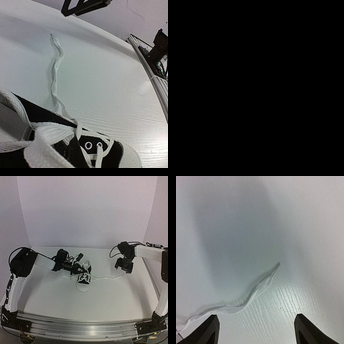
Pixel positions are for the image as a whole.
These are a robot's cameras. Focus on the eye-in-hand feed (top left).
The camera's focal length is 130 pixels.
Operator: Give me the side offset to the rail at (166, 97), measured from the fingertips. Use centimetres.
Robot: right: 31.8
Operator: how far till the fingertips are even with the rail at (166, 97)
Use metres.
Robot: 0.219
